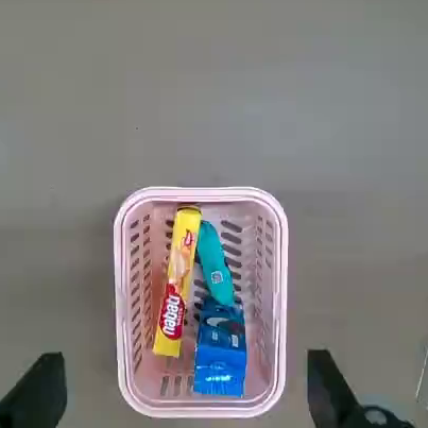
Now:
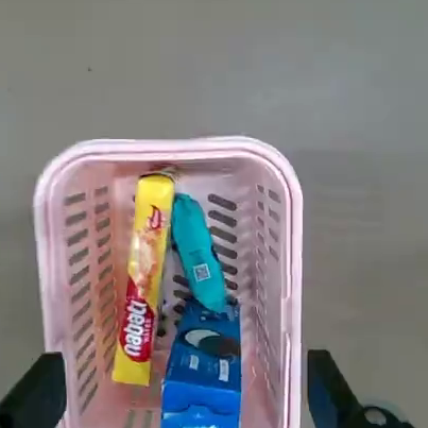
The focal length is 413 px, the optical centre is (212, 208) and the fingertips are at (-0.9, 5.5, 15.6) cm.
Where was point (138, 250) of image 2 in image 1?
[176, 259]
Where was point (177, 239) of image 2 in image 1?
[200, 253]
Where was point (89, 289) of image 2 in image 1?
[139, 287]
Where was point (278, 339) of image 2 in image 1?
[271, 323]
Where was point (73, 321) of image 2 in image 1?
[131, 308]
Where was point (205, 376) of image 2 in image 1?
[223, 343]
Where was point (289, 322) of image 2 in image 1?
[279, 309]
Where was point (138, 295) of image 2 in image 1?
[175, 291]
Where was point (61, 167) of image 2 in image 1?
[132, 204]
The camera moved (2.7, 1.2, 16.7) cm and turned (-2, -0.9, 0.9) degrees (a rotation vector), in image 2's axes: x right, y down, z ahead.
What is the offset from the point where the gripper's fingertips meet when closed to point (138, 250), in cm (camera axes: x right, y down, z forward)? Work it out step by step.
Match in image 1: (176, 259)
Lens distortion: small
Corrected for the turn = (176, 259) rotated by (2, 0.9, -0.9) degrees = (183, 245)
Shift in x = 183 - 138 = 45 px
Pixels from centre = 183 - 212 = -29 px
Depth = (focal length * move right - pixels from centre * move ahead) / shift = (413 * 2.7 - (-29) * 16.7) / 45 = (1115.1 - (-484.3)) / 45 = 1599.4 / 45 = 35.5 cm
Right of the camera = (x - centre x) * depth / focal length = (138 - 212) * 35.5 / 413 = -6.4 cm
Down from the camera = (y - centre y) * depth / focal length = (250 - 208) * 35.5 / 413 = 3.6 cm
From the fingertips = (right, down, depth) - fingertips = (-6.4, 3.6, 35.5) - (-0.9, 5.5, 15.6) = (-5.5, -1.9, 19.9) cm
Is that point where the fingertips would close? no
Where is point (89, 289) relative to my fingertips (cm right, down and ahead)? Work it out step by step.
Match in image 1: (139, 287)
Lens distortion: small
Corrected for the turn = (139, 287) rotated by (2, 0.9, -0.9) degrees = (147, 273)
Shift in x = 147 - 89 = 58 px
Pixels from centre = 147 - 212 = -65 px
Depth = (focal length * move right - pixels from centre * move ahead) / shift = (413 * 2.7 - (-65) * 16.7) / 58 = (1115.1 - (-1085.5)) / 58 = 2200.6 / 58 = 37.9 cm
Right of the camera = (x - centre x) * depth / focal length = (89 - 212) * 37.9 / 413 = -11.3 cm
Down from the camera = (y - centre y) * depth / focal length = (289 - 208) * 37.9 / 413 = 7.4 cm
From the fingertips = (right, down, depth) - fingertips = (-11.3, 7.4, 37.9) - (-0.9, 5.5, 15.6) = (-10.4, 1.9, 22.3) cm
Is that point where the fingertips would close? no
